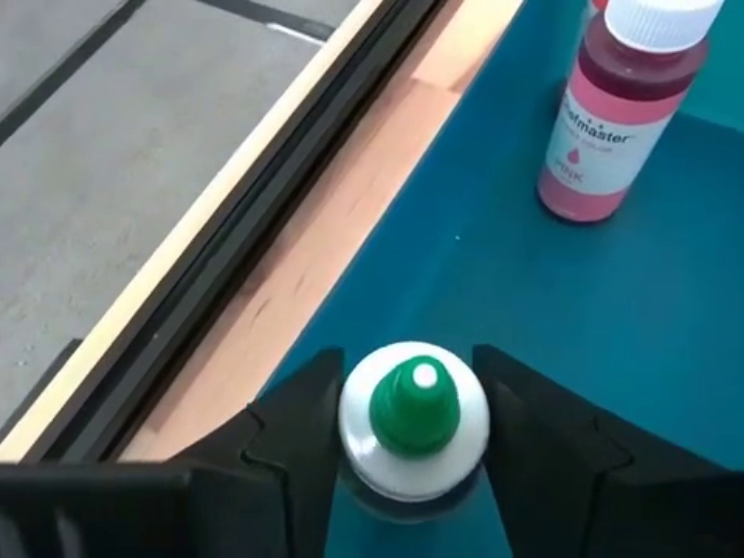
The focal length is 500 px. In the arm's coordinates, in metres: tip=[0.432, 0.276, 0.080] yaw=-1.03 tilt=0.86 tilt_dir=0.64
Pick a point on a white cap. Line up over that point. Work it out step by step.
White cap: pixel (366, 447)
Going straight down, the gripper lands at: (412, 371)
Error right in the picture ≈ -0.008 m
Error up in the picture ≈ -0.020 m
Picture right, in the arm's axes = (cos(yaw), sin(yaw)) = (cos(-1.03), sin(-1.03)) = (0.515, -0.857)
Picture up, in the arm's axes = (-sin(yaw), cos(yaw)) = (0.857, 0.515)
Move = error right × picture right + error up × picture up = -0.008 × (0.515, -0.857) + (-0.020) × (0.857, 0.515) = (-0.021, -0.003) m
New position = tip + move = (0.432, 0.276) + (-0.021, -0.003) = (0.411, 0.273) m
Distance to move = √((-0.021)² + (-0.003)²) = 0.021 m
Lined up before the move (within 0.02 m)? 0.021 ≥ 0.02, so no
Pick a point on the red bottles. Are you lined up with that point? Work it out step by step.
Red bottles: pixel (619, 109)
Going straight down, the gripper lands at: (412, 371)
Error right in the picture ≈ 0.066 m
Error up in the picture ≈ 0.084 m
Picture right, in the arm's axes = (cos(yaw), sin(yaw)) = (cos(-1.03), sin(-1.03)) = (0.515, -0.857)
Picture up, in the arm's axes = (-sin(yaw), cos(yaw)) = (0.857, 0.515)
Move = error right × picture right + error up × picture up = 0.066 × (0.515, -0.857) + 0.084 × (0.857, 0.515) = (0.106, -0.013) m
New position = tip + move = (0.432, 0.276) + (0.106, -0.013) = (0.538, 0.263) m
Distance to move = √(0.106² + (-0.013)²) = 0.107 m
Lined up (within 0.02 m)? 0.107 ≥ 0.02, so no
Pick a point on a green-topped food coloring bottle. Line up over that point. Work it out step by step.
Green-topped food coloring bottle: pixel (413, 406)
Going straight down, the gripper lands at: (412, 371)
Error right in the picture ≈ 0.000 m
Error up in the picture ≈ -0.015 m
Picture right, in the arm's axes = (cos(yaw), sin(yaw)) = (cos(-1.03), sin(-1.03)) = (0.515, -0.857)
Picture up, in the arm's axes = (-sin(yaw), cos(yaw)) = (0.857, 0.515)
Move = error right × picture right + error up × picture up = 0.000 × (0.515, -0.857) + (-0.015) × (0.857, 0.515) = (-0.013, -0.008) m
New position = tip + move = (0.432, 0.276) + (-0.013, -0.008) = (0.419, 0.268) m
Distance to move = √((-0.013)² + (-0.008)²) = 0.015 m
Lined up before the move (within 0.02 m)? 0.015 < 0.02, so yes
